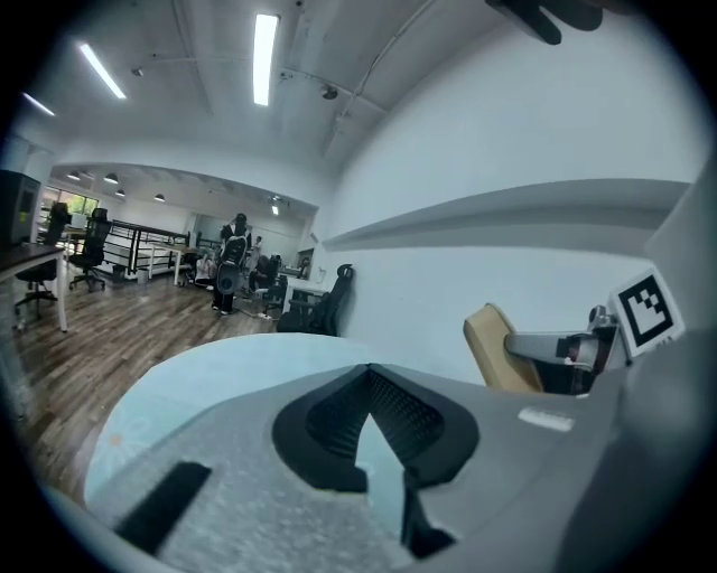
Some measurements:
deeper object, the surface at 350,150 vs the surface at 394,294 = The surface at 350,150.
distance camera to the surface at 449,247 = 2.6 ft.
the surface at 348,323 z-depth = 5.4 ft.
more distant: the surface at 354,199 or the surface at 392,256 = The surface at 354,199.
